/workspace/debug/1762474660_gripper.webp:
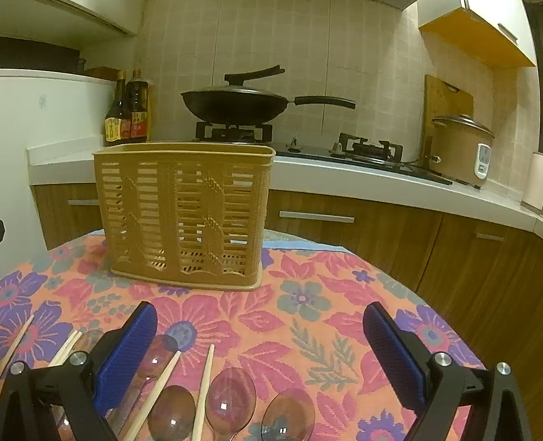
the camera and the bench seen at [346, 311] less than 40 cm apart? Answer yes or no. yes
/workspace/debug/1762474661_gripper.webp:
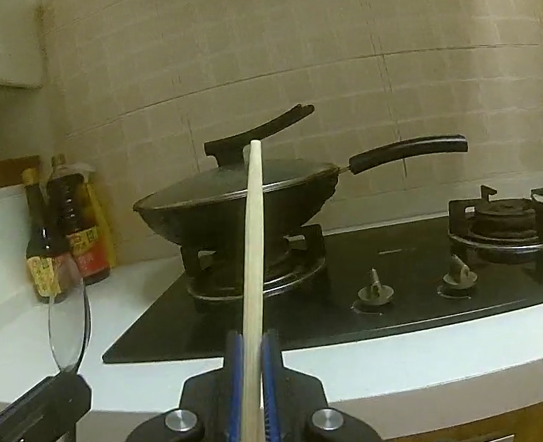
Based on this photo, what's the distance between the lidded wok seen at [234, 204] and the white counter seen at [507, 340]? around 33.1 cm
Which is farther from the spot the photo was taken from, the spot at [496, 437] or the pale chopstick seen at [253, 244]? the spot at [496, 437]
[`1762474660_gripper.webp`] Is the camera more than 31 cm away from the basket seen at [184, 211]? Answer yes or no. no
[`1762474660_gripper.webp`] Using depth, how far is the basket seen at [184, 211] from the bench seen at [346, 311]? around 19.3 cm
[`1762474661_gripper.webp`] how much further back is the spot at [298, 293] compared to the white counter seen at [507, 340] around 20.9 cm
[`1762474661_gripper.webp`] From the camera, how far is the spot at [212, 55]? around 80.2 cm
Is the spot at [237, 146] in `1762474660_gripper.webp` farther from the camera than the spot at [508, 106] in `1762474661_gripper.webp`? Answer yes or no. no
